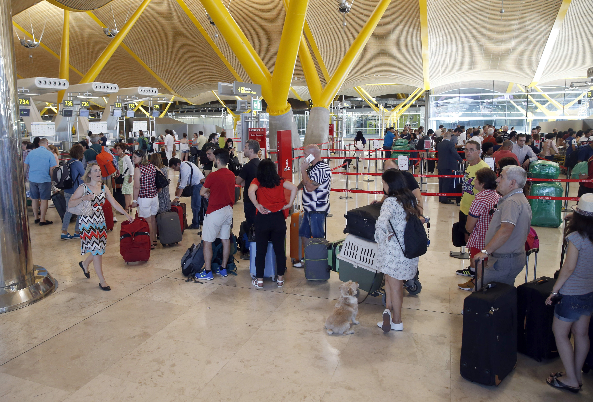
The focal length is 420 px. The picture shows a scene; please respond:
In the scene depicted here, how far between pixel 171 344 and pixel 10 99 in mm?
3590

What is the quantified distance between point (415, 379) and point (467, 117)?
37281 mm

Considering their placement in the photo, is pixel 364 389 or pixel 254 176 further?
pixel 254 176

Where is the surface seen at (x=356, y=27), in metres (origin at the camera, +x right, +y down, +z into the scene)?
(3.67, -10.63, 25.72)

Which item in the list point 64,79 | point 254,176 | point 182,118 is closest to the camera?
point 254,176

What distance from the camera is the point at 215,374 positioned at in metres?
3.46

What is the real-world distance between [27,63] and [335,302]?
48695mm

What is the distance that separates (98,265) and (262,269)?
206 cm

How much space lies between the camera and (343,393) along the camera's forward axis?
320cm

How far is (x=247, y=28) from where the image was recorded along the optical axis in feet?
95.5

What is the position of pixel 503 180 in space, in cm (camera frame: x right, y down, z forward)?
(183, -18, 371)

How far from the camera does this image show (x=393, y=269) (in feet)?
12.8

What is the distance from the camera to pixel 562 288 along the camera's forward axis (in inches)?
121

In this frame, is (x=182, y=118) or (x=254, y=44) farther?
(x=182, y=118)

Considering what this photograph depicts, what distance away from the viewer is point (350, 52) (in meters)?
18.3

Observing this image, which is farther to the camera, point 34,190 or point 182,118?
point 182,118

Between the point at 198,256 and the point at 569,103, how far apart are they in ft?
116

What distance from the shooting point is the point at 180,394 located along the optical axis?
3217mm

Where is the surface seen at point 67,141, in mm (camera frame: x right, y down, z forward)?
(-10870, -2844, 19953)

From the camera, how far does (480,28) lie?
24.3 metres

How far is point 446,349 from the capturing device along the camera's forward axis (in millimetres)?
3818

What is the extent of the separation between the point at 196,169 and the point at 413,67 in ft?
86.2

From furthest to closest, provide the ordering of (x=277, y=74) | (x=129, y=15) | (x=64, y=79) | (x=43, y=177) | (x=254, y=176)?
(x=129, y=15) → (x=64, y=79) → (x=277, y=74) → (x=43, y=177) → (x=254, y=176)
